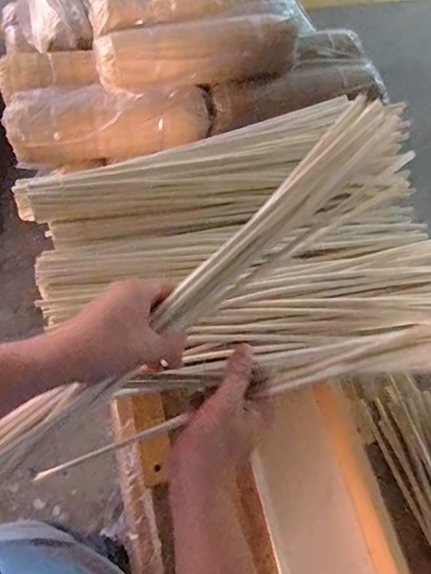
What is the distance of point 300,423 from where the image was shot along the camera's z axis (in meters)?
0.570

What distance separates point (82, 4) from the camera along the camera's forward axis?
149.4 cm

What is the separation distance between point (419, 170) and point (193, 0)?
128.2 centimetres

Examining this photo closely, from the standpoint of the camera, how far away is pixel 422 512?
636 millimetres

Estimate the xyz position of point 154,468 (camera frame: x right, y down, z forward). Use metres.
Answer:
(-0.068, 0.199, 0.527)

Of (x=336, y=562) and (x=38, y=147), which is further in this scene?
(x=38, y=147)

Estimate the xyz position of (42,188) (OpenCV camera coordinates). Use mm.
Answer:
(-204, -116, 550)

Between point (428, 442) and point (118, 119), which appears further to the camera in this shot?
point (118, 119)

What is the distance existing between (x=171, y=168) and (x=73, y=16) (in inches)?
48.49

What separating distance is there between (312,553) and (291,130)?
498 mm

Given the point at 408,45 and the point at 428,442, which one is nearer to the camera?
the point at 428,442

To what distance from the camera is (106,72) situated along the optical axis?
1308mm

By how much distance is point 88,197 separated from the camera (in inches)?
22.33

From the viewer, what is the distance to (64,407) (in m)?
0.424

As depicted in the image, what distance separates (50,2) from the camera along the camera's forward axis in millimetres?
1518

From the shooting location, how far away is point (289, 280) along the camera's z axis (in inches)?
22.15

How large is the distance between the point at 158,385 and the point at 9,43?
1810 millimetres

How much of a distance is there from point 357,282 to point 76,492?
110.1 cm

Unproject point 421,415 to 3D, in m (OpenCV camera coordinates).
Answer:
(0.285, 0.178, 0.669)

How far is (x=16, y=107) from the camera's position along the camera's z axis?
132.8 centimetres

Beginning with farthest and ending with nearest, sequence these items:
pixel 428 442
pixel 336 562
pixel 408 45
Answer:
pixel 408 45
pixel 428 442
pixel 336 562

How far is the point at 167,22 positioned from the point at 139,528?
4.313 feet

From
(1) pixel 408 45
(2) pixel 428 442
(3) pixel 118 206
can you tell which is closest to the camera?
(3) pixel 118 206
